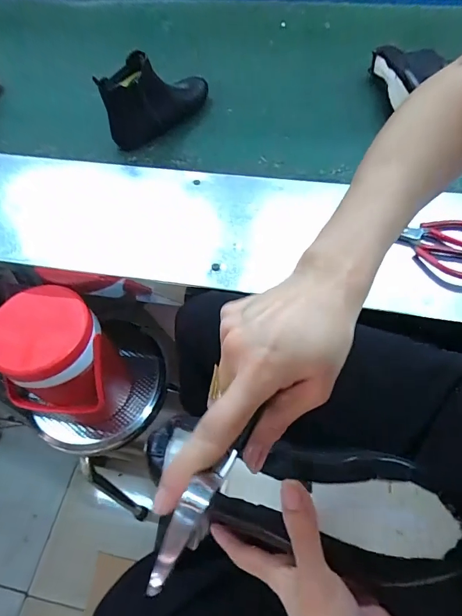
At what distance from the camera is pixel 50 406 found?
2.045 feet

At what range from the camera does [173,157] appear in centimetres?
73.0

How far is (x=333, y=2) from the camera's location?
1008 millimetres

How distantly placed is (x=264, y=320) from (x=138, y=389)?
59.0 cm

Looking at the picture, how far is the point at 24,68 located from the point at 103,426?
3.575 ft

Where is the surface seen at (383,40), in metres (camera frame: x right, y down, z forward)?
(0.444, -0.778, 1.141)

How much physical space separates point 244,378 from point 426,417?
31.0 centimetres

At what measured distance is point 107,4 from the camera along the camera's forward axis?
3.663ft

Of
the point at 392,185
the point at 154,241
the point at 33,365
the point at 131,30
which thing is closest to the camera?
the point at 392,185

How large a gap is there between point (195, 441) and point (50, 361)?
0.392 meters

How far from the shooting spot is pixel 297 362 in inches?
8.45

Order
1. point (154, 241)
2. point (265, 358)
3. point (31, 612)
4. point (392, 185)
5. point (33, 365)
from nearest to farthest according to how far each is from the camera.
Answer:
point (265, 358) → point (392, 185) → point (33, 365) → point (154, 241) → point (31, 612)

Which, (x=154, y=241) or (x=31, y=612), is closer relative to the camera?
(x=154, y=241)

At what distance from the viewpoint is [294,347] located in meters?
0.216

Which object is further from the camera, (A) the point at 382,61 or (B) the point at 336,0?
(B) the point at 336,0

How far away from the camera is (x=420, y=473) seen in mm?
407

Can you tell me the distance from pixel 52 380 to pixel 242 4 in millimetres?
1081

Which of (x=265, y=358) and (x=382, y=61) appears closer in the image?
(x=265, y=358)

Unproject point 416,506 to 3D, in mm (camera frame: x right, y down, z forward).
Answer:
(131, 140, 277)

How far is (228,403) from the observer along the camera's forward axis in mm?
197

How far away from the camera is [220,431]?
193 millimetres

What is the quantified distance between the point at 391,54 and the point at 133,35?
76.7cm

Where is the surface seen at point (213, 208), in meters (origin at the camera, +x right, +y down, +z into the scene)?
(-0.026, -0.153, 0.601)
